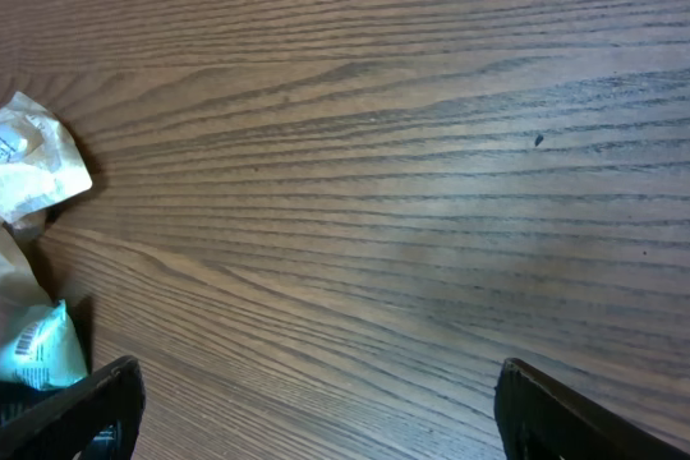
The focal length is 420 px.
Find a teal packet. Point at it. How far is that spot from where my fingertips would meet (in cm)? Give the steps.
Where the fingertips would meet: at (316, 380), depth ≈ 9.5 cm
Teal packet: at (41, 359), depth ≈ 30.4 cm
Ahead = object depth − fingertip depth = 30.4 − 9.5 = 20.9 cm
Right of the fingertips ≈ -20.4 cm
Down from the fingertips ≈ 6.3 cm
Distance = √(ahead² + right² + down²) = √(20.9² + (-20.4)² + 6.3²) = 29.9 cm
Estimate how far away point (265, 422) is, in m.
0.251
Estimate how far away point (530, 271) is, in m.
0.175
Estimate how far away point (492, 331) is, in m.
0.185
